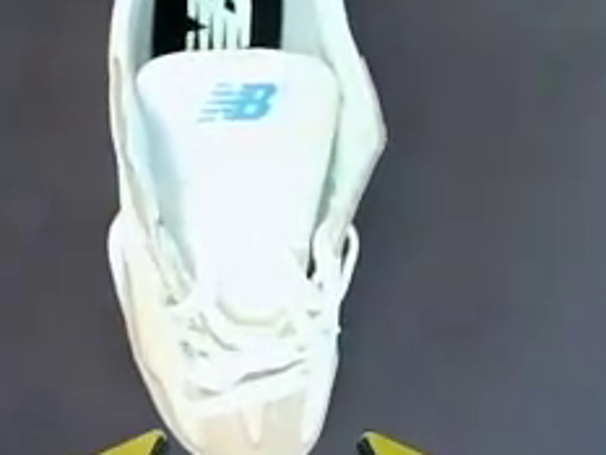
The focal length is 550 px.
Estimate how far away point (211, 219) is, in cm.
19.5
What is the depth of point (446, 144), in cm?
29.6
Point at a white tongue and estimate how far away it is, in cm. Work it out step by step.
Pixel: (243, 123)
Edge pixels: (236, 50), (236, 315)
Size in the image = 315 − 50 = 265 px
Physical size ≈ 9.8 cm
Distance = focal length × physical size / size in the image = 550 × 9.8 / 265 = 20.3 cm
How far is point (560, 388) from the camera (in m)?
0.336
